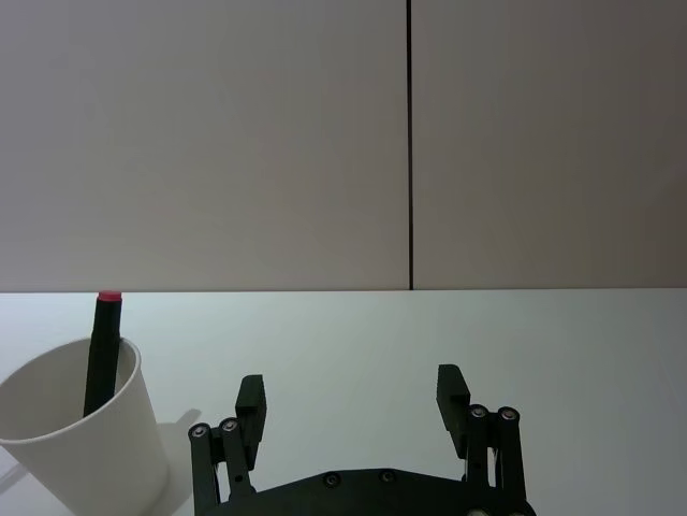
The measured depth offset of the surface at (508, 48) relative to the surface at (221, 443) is 23.7 centimetres.
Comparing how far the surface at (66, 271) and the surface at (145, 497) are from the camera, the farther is the surface at (66, 271).
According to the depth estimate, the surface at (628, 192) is 44.0 centimetres from the camera.
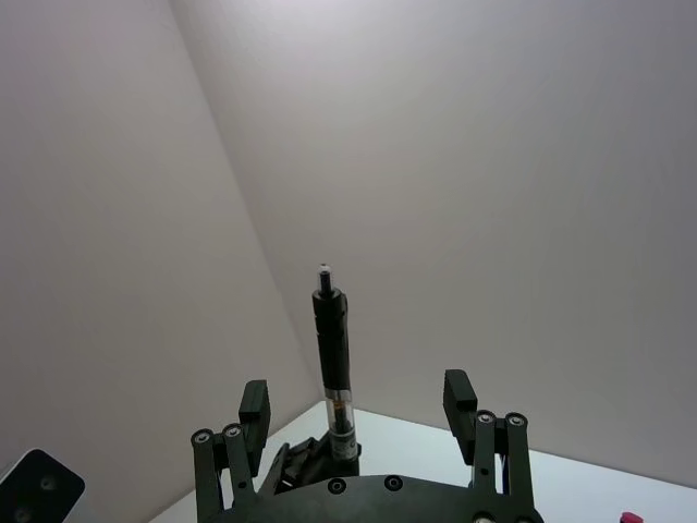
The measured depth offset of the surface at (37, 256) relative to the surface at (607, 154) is 28.5 centimetres.
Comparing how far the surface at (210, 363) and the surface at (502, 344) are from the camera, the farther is the surface at (210, 363).
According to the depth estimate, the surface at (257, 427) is 14.9 centimetres from the camera.
